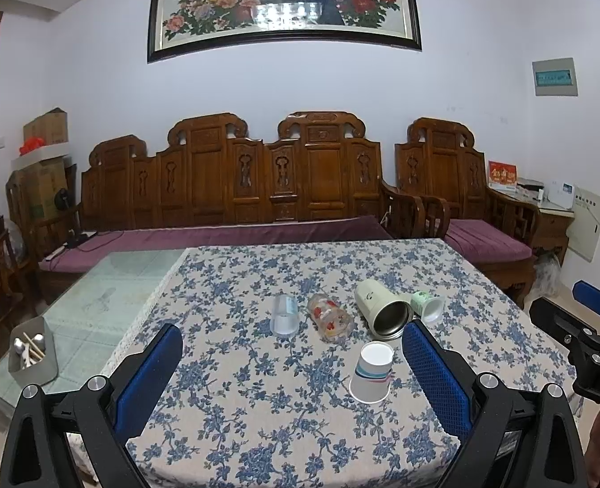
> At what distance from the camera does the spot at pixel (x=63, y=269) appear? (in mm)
1061mm
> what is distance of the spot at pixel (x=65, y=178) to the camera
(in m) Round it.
1.49m
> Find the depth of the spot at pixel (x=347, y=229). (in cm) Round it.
144cm
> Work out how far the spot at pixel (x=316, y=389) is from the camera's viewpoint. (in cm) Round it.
41cm
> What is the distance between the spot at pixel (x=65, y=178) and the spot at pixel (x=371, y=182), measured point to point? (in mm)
2225mm
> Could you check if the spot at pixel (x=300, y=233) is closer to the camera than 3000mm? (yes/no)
yes
